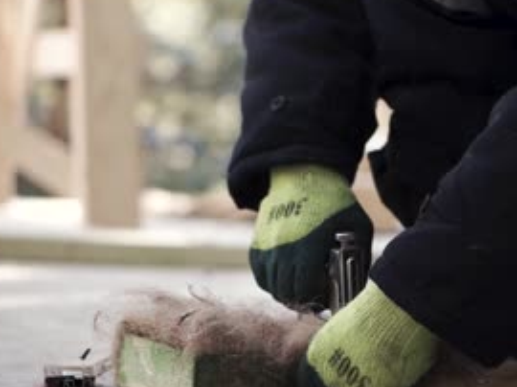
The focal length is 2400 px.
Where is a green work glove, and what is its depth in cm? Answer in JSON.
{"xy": [303, 232], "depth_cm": 205.4}
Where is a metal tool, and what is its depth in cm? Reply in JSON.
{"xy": [345, 271], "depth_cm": 201.3}
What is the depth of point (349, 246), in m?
2.022
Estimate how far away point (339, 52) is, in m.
2.182
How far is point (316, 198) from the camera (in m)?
2.075
